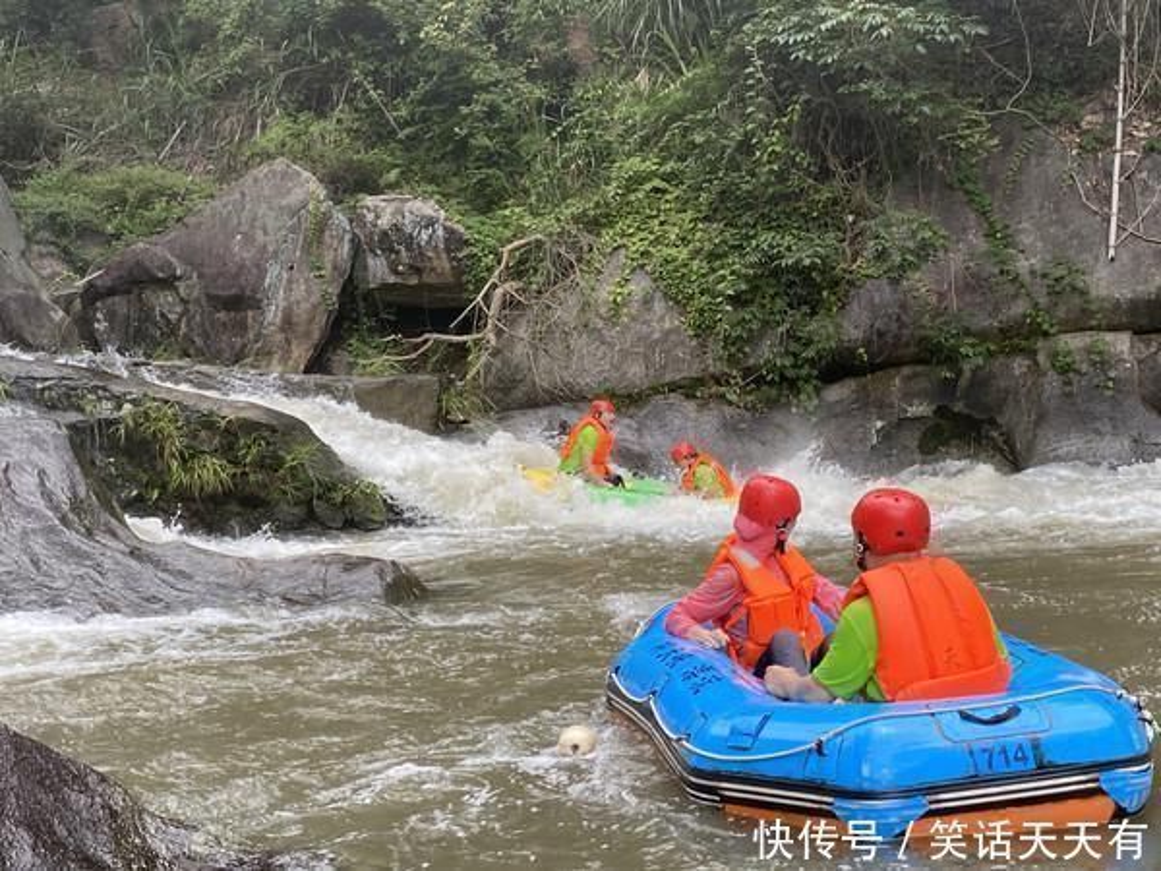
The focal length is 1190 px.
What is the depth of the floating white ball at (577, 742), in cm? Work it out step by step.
Edges: (558, 740), (596, 740)
Actual span ≈ 13.6 cm
Span in the image = 596 - 558 = 38 px
Depth = focal length · actual span / span in the image = 1190 · 13.6 / 38 = 425.9 cm
